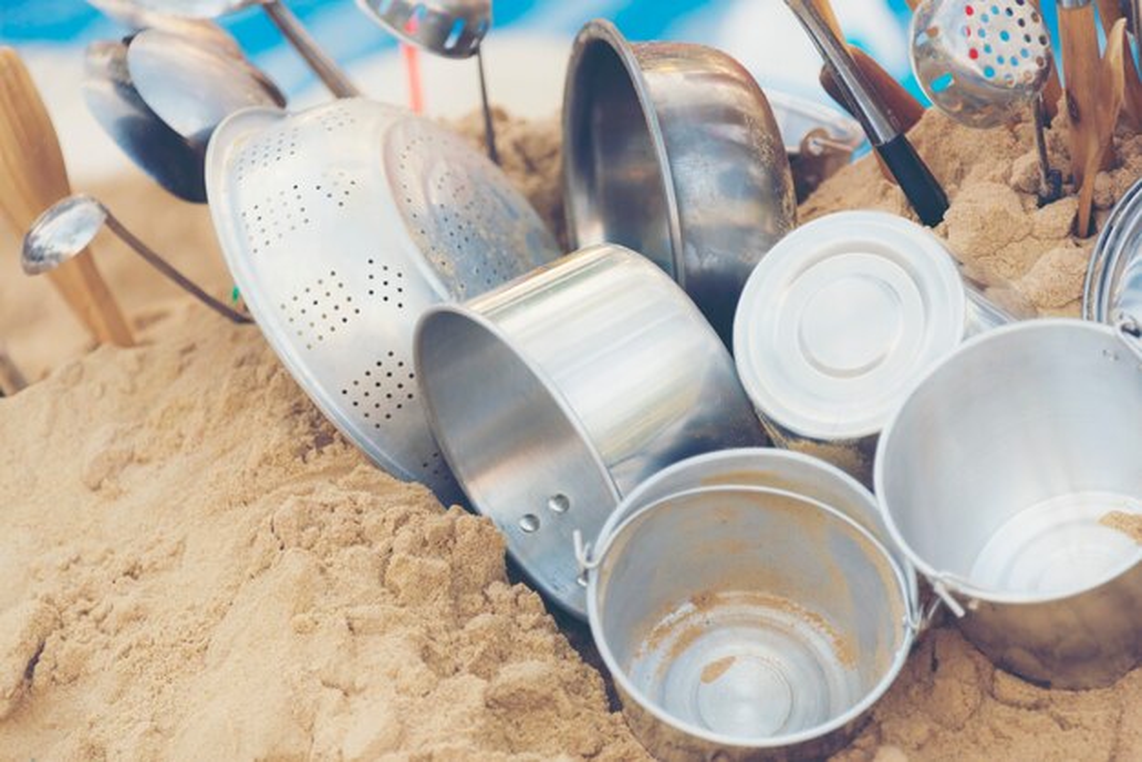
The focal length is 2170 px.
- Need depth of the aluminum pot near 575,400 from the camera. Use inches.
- 46.0 in.
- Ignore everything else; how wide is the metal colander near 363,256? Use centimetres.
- 24.1 cm.
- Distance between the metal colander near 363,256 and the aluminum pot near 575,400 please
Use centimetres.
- 17.2 cm.
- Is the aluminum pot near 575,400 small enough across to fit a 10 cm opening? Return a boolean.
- False
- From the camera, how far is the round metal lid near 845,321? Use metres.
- 1.179 m.
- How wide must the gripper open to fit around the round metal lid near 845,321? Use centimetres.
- 13.2 cm.
